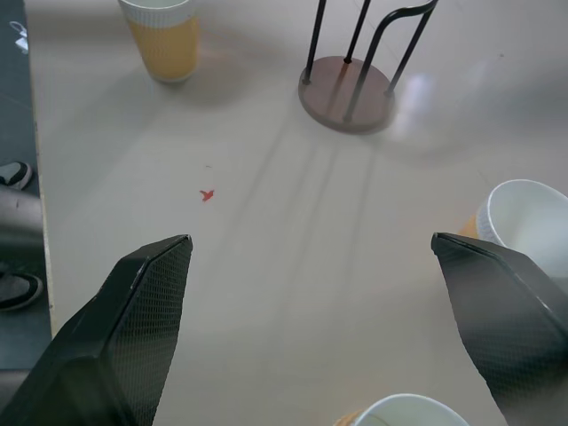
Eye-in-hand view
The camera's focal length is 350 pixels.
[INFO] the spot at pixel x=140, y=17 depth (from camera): 11.5 inches.
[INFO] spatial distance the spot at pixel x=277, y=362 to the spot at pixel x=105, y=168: 8.5 inches.
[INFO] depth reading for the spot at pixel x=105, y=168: 12.0 inches.
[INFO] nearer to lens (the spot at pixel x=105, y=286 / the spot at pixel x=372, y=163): The spot at pixel x=105, y=286.
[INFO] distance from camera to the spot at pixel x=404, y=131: 14.3 inches.
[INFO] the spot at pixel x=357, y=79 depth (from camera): 15.4 inches.
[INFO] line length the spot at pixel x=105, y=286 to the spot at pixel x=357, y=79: 15.0 inches.
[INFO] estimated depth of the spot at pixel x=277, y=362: 9.6 inches.
